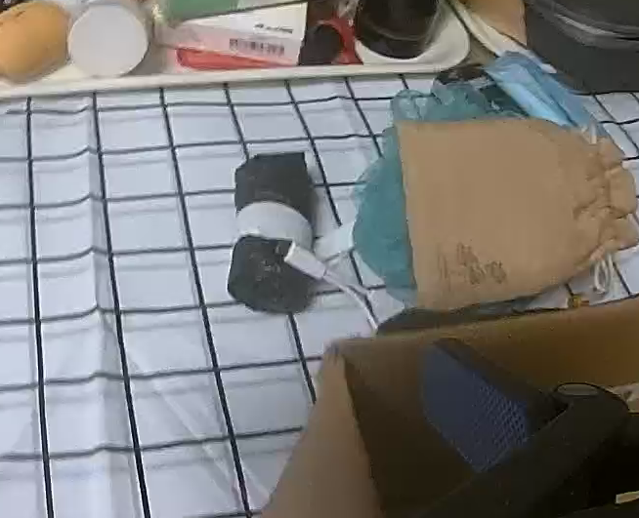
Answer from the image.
Operator: camera to the spot at pixel (136, 341) distance pls
Robot: Roughly 37.4 cm from the viewpoint.
Operator: how far away is the spot at pixel (109, 206) from the camera in this shot
Robot: 42.3 cm from the camera.
Operator: Camera distance of the spot at pixel (162, 505)?
Robot: Maybe 32.1 cm.
Operator: Which is the far one, the spot at pixel (125, 432) or the spot at pixel (110, 259)?
Robot: The spot at pixel (110, 259) lies farther out.
Operator: Check whether the distance from the camera to the spot at pixel (80, 309) is below 17 cm. Yes or no?
Robot: no
Operator: How far away from the viewer does the spot at pixel (424, 277) sit?
Robot: Maybe 35.6 cm.
Operator: what is distance between the spot at pixel (125, 432) and the spot at pixel (424, 277)
Robot: Best guess: 16.4 cm.
